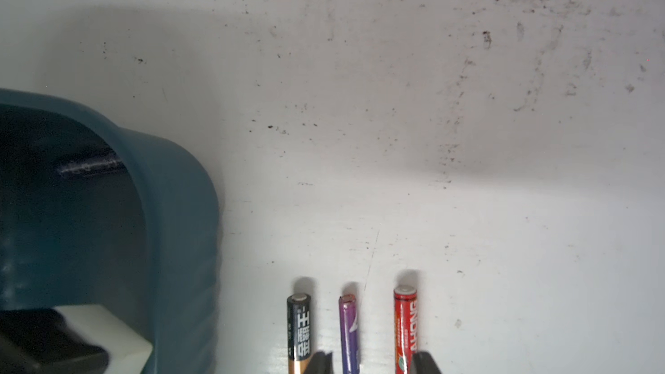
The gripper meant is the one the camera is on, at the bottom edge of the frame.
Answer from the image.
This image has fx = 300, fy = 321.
How far in front of the tool tip does the black battery at x=299, y=334 sit along the tool axis, ignoring sideways offset, in metres? Roughly is fine. Tell me briefly.
Looks like 0.06 m.
How far is the fingertip position from the purple battery at x=348, y=334, in metres? Roughly is fine. Tell me briefly.
Something like 0.08 m.
The red battery at x=404, y=329 — how far ahead of the fingertips along the approach axis, in metres? Roughly is fine. Tell me briefly.
The red battery at x=404, y=329: 0.06 m.
Is the red battery at x=404, y=329 on the left or right of the gripper as seen in the photo? Tell me briefly.
Right, judging by the image.
Please say whether the black battery at x=299, y=334 lies to the right of the robot's hand.
no
